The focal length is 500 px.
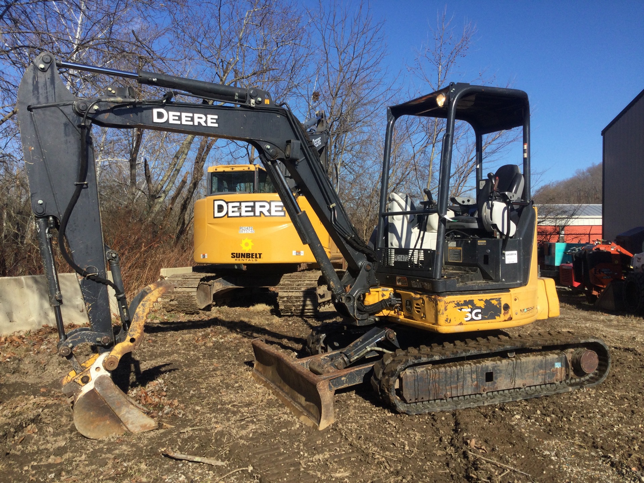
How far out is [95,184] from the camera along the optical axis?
412cm

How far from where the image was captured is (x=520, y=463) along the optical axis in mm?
3676

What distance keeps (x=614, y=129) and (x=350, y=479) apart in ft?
79.4

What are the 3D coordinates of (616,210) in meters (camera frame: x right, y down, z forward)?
(12.74, -1.34, 21.75)

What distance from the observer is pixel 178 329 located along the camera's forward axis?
8250 mm

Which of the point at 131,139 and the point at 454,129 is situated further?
the point at 131,139

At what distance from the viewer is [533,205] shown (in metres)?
5.36

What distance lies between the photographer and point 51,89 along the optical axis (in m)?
3.99

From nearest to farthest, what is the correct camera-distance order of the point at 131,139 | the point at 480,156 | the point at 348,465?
the point at 348,465 → the point at 480,156 → the point at 131,139

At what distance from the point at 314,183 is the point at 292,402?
2154 millimetres

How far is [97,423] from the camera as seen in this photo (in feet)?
13.1

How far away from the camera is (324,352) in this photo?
5746 mm

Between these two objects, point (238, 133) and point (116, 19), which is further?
point (116, 19)

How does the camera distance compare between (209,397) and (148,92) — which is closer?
(209,397)

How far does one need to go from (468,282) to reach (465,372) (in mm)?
875

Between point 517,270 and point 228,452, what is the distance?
3232 millimetres

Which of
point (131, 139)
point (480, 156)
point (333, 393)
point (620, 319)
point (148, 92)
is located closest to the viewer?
point (333, 393)

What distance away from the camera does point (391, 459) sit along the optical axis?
3.75 meters

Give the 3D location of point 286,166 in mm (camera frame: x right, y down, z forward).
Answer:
(-354, -750, 5031)

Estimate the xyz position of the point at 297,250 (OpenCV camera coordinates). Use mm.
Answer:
(-432, 162, 8812)

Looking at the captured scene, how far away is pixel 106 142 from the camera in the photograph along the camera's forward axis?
1429cm

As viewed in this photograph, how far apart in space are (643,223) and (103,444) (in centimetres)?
2019

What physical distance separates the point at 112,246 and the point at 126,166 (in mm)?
9242
